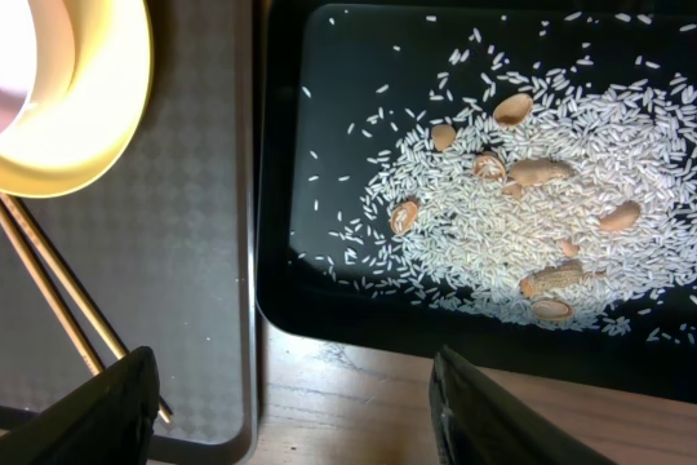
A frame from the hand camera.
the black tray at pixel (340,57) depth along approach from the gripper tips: 16.9 centimetres
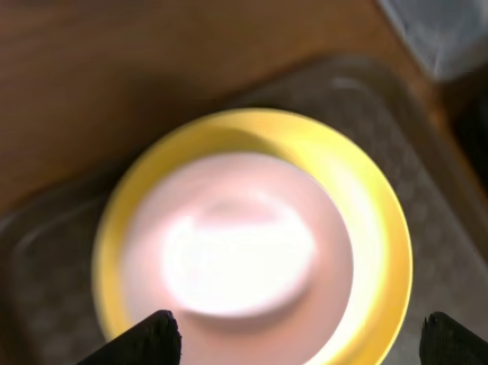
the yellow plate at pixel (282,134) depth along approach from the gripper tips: 16.0 centimetres
